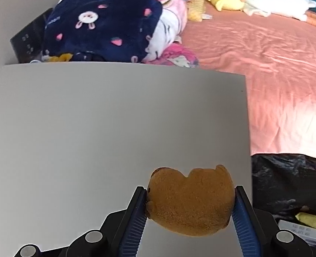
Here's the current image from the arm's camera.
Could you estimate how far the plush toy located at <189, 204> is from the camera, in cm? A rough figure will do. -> 10 centimeters
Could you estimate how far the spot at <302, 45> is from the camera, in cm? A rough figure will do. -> 92 centimeters
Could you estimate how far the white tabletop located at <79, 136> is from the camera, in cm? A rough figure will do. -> 26 centimeters
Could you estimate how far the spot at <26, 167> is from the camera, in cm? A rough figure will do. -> 23 centimeters
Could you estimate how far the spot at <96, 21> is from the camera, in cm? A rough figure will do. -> 42 centimeters
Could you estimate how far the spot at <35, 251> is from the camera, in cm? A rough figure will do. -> 7 centimeters
